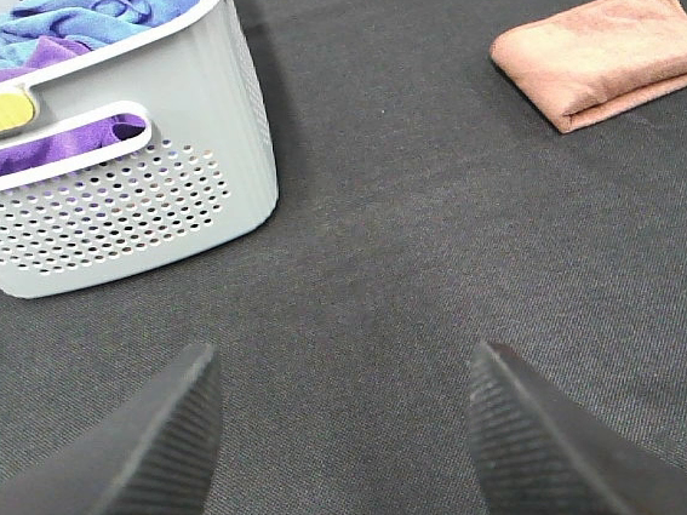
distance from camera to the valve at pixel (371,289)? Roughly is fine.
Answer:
This photo doesn't show any valve.
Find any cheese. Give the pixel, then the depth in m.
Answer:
No cheese in view, so I can't say.
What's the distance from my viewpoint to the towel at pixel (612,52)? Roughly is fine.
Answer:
about 0.52 m
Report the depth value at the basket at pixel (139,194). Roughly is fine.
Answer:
about 0.40 m
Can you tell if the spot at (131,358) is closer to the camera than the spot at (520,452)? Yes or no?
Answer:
no
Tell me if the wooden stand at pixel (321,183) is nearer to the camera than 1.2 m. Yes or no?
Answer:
The camera can't see the wooden stand from here.
